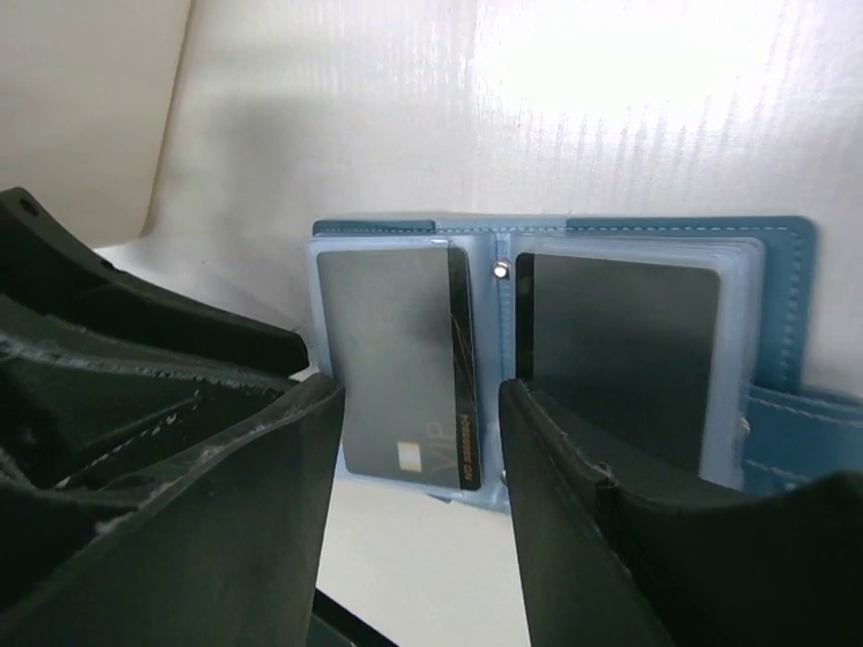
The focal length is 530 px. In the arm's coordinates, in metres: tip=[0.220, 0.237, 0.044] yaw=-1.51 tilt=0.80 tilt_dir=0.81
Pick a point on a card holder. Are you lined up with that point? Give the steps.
Card holder: at (796, 310)
Where the gripper would land if it went straight down: (458, 362)
Gap right in the picture ≈ 0.083 m
Gap up in the picture ≈ 0.028 m
Picture right, in the arm's axes = (cos(yaw), sin(yaw)) = (cos(-1.51), sin(-1.51)) = (0.061, -0.998)
Picture up, in the arm's axes = (-sin(yaw), cos(yaw)) = (0.998, 0.061)
Move = gap right × picture right + gap up × picture up = 0.083 × (0.061, -0.998) + 0.028 × (0.998, 0.061) = (0.033, -0.081) m
New position = tip + move = (0.220, 0.237) + (0.033, -0.081) = (0.253, 0.156) m
Length of the move = √(0.033² + (-0.081)²) = 0.087 m
Lined up (within 0.02 m)? 0.087 ≥ 0.02, so no
